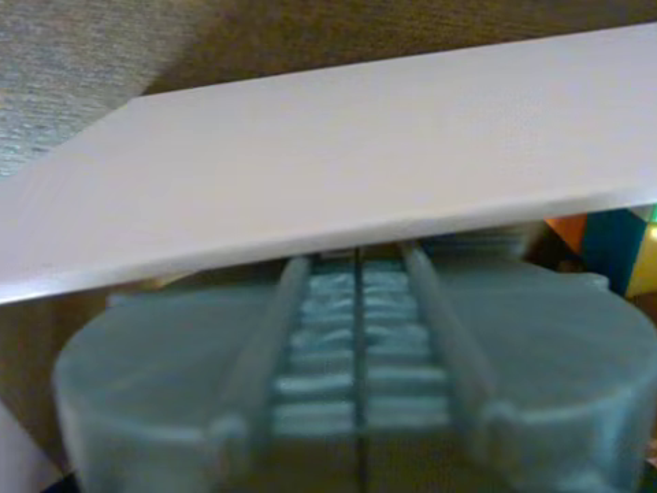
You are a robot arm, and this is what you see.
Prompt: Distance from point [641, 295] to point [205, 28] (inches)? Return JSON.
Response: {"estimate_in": 5.6}

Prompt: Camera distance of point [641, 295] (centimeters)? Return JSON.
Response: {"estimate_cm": 11.5}

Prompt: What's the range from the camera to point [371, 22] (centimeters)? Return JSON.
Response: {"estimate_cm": 12.7}

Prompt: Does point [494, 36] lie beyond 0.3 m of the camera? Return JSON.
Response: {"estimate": false}

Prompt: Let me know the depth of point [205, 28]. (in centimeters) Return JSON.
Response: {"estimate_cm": 12.8}

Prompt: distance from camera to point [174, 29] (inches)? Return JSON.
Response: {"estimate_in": 5.1}

